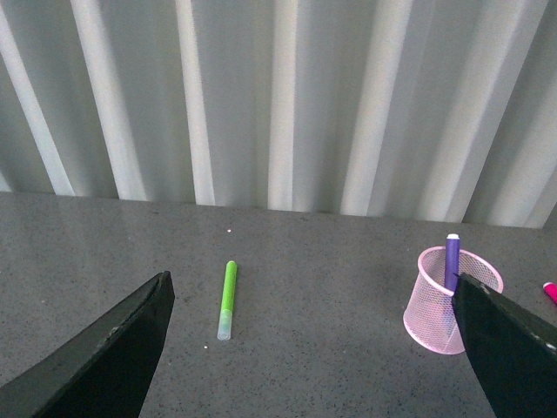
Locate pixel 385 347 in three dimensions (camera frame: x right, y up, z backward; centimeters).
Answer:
(12.8, -16.0, -41.5)

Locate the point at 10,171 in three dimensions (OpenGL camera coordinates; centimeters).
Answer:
(-54.4, 8.6, -69.7)

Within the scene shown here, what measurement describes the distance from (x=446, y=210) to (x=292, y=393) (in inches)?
18.51

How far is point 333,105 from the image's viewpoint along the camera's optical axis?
596mm

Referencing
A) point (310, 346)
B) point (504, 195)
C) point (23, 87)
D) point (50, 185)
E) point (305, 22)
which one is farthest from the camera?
point (50, 185)

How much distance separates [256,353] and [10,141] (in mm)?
637

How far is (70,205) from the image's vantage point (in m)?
0.67

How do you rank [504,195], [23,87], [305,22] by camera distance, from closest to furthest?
[305,22]
[23,87]
[504,195]

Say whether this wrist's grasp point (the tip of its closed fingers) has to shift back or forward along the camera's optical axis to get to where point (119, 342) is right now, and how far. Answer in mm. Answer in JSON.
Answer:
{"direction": "back", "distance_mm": 30}

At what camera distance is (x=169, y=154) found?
681 millimetres

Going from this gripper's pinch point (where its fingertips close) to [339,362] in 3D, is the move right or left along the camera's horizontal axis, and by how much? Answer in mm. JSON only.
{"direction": "right", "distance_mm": 61}

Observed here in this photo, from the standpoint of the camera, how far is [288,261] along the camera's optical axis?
0.55 meters

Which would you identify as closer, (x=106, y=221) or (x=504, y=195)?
(x=106, y=221)

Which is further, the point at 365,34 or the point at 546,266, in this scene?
the point at 546,266

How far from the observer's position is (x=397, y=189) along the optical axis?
684 millimetres

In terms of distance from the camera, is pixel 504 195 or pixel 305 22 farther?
pixel 504 195

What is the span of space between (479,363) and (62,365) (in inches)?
3.76

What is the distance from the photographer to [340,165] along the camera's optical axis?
66.2 centimetres

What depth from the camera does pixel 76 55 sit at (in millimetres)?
579

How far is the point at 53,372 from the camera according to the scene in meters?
0.06

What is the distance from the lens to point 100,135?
0.65 m

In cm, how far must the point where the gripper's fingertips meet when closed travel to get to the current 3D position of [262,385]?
30.9

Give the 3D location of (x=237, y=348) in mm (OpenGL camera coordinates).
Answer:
(-48, -157, -403)

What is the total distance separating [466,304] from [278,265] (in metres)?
0.45

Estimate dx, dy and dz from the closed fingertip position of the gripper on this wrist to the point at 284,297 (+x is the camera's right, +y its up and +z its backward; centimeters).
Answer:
(-0.1, -9.3, -37.7)

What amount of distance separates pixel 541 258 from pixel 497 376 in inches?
25.39

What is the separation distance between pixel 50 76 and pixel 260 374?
0.58 m
